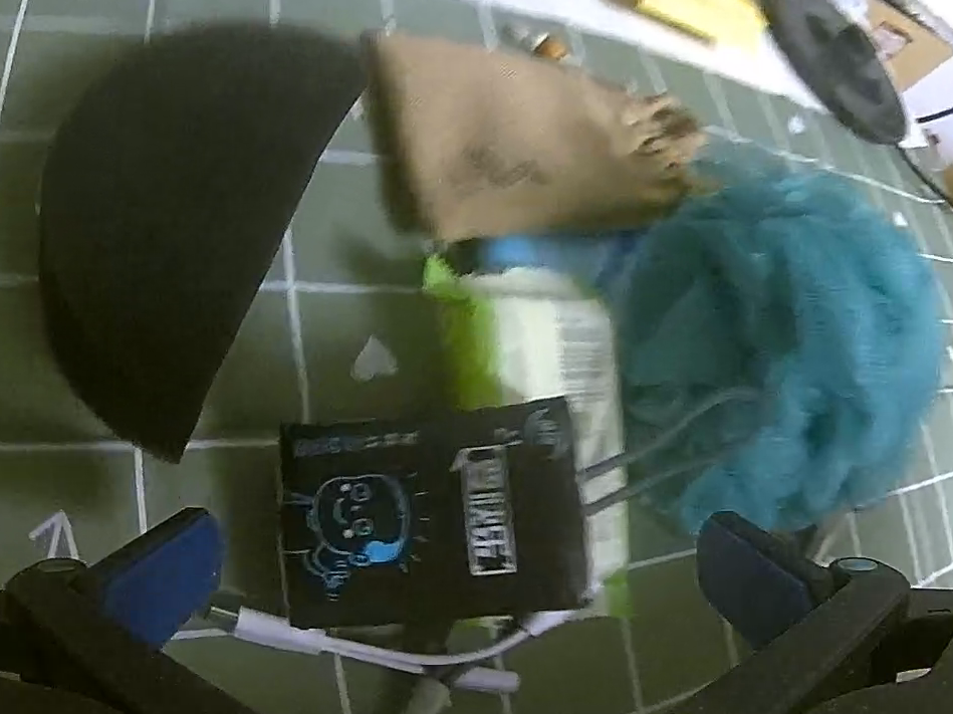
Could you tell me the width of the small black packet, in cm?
4.8cm.
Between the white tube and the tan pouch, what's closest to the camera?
The white tube.
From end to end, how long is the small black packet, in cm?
7.2cm.
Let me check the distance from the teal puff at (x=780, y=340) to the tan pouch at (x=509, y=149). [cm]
11.6cm.
